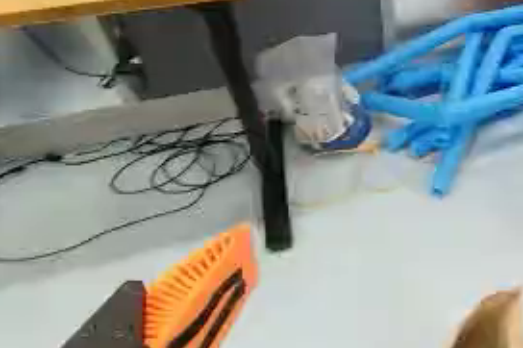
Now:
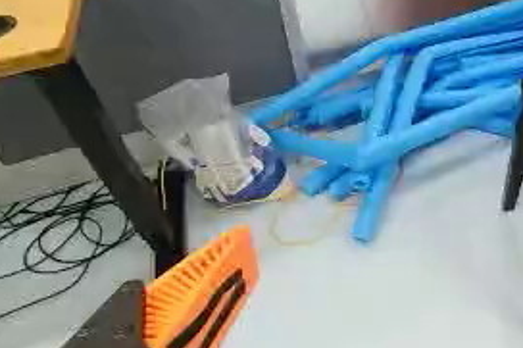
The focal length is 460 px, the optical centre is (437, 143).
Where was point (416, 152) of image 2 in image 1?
[491, 121]
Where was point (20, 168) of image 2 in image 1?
[154, 104]
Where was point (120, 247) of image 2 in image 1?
[230, 177]
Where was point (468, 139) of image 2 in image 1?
out of view
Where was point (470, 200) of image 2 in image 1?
out of view
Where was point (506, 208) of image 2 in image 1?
out of view
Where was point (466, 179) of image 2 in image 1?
out of view
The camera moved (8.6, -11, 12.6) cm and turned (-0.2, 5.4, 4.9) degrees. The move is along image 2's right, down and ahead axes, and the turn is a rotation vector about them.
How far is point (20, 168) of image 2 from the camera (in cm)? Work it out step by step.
In image 1: (154, 104)
Lens distortion: too large to triangulate
Depth ≈ 125.7 cm
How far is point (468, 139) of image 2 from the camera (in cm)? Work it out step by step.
In image 1: out of view, so can't triangulate
Depth ≈ 153.9 cm
